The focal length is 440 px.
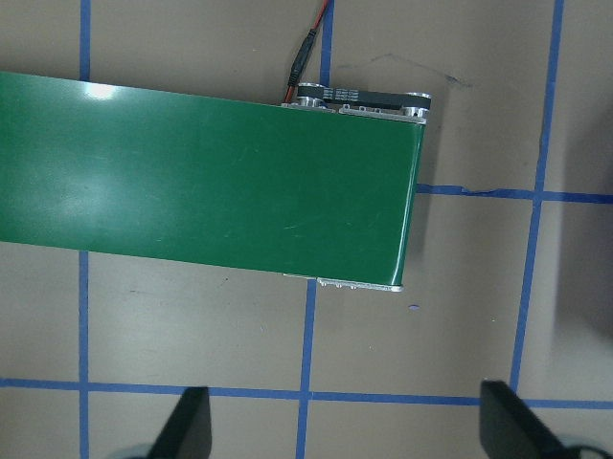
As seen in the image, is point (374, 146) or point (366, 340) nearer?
point (374, 146)

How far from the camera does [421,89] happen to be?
0.458m

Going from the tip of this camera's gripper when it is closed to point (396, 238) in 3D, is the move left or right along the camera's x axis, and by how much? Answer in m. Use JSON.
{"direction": "right", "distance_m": 0.066}

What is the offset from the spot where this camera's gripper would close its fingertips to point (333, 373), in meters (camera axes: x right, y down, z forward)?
(0.013, 0.105, 0.336)

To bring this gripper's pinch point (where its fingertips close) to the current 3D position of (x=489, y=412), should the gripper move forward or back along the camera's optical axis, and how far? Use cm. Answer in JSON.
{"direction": "back", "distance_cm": 2.2}

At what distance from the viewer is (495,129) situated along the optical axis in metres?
0.466

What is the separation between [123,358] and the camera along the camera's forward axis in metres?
0.486

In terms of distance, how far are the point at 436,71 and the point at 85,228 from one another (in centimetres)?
37.4

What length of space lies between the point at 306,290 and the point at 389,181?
0.515ft

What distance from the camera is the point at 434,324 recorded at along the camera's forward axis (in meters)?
0.492

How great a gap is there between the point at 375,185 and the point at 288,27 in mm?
188

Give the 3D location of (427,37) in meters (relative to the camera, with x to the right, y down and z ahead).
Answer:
(0.118, -0.193, 0.451)

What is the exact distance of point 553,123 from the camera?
467 millimetres

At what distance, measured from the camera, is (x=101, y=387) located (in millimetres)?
489

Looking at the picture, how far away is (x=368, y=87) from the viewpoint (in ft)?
1.495

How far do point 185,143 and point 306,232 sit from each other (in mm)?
134

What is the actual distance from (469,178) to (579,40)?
7.09 inches

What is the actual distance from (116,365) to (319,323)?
0.228 m

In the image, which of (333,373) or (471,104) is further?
(333,373)

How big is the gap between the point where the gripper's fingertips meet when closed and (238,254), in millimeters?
258

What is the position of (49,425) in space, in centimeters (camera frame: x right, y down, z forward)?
(-29.5, 22.3, 49.3)

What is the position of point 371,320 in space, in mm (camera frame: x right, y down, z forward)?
(65, 104, 489)

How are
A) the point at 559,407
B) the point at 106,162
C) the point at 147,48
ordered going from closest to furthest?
1. the point at 106,162
2. the point at 147,48
3. the point at 559,407

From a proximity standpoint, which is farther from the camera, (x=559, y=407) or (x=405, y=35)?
(x=559, y=407)

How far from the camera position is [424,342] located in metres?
0.495

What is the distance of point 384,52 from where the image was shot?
0.451m

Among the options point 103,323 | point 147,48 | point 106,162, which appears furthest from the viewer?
point 103,323
